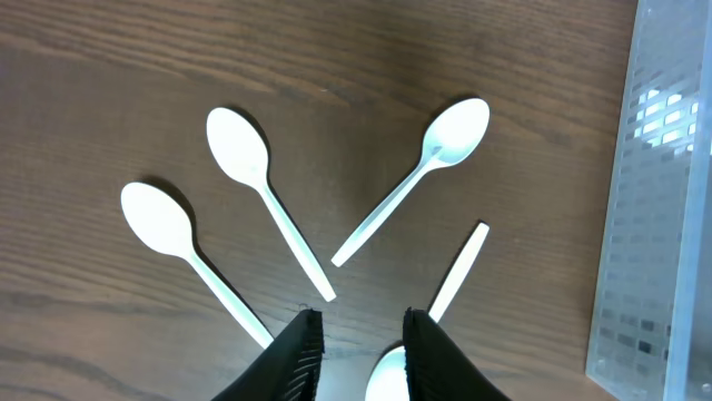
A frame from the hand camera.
**Question:** Were the white plastic spoon near (456, 129) and the handle near (295, 240) swapped, would the camera then see the white plastic spoon near (456, 129) to the right or left of the handle near (295, 240)?
a) right b) left
**Answer:** b

**Question:** If the arm on the image's left takes whichever of the two is further left, which does it take, the white plastic spoon near (456, 129) or the handle near (295, 240)?
a) the white plastic spoon b) the handle
**Answer:** b

**Question:** A horizontal line sweeps down the photo from the top edge. Which of the white plastic spoon near (456, 129) or the handle near (295, 240) does it touch first?
a) the white plastic spoon b) the handle
**Answer:** a

**Question:** With y measured downward from the top of the image, whose center has the lower y number, the white plastic spoon near (456, 129) or the handle near (295, 240)?
a) the handle b) the white plastic spoon
**Answer:** b

